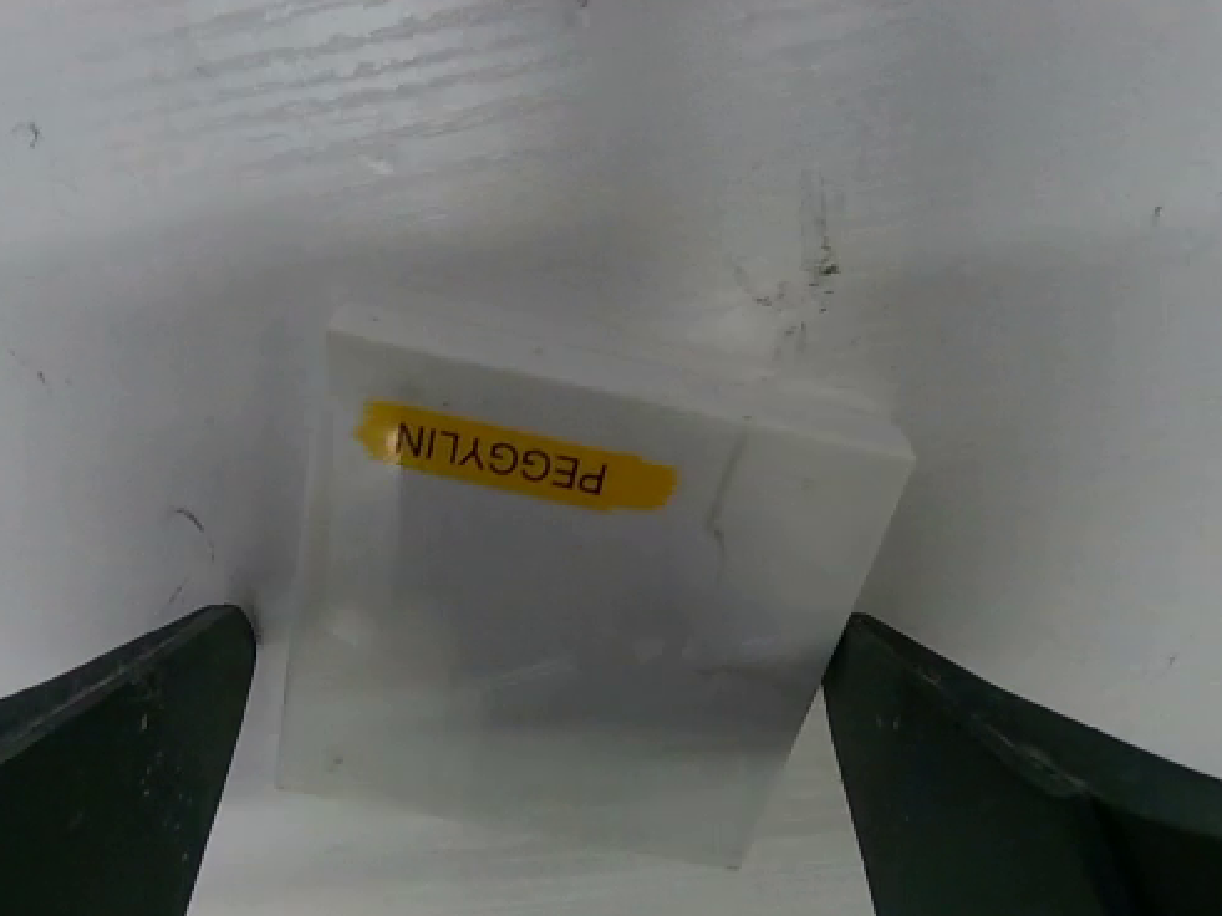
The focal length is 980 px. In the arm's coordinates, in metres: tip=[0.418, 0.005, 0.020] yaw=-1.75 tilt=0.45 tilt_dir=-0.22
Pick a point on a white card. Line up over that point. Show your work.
White card: pixel (583, 581)
Where the gripper would land: (536, 631)
Offset right in the image ≈ 0.007 m
Offset up in the image ≈ 0.017 m
Image right, in the arm's axes = (cos(yaw), sin(yaw)) = (cos(-1.75), sin(-1.75)) = (-0.178, -0.984)
Image up, in the arm's axes = (-sin(yaw), cos(yaw)) = (0.984, -0.178)
Move = offset right * image right + offset up * image up = 0.007 * (-0.178, -0.984) + 0.017 * (0.984, -0.178) = (0.015, -0.010) m
New position = tip + move = (0.418, 0.005) + (0.015, -0.010) = (0.433, -0.005) m
Distance to move = sqrt(0.015^2 + (-0.010)^2) = 0.018 m
Lined up before moving (within 0.02 m)? 0.018 < 0.02, so yes
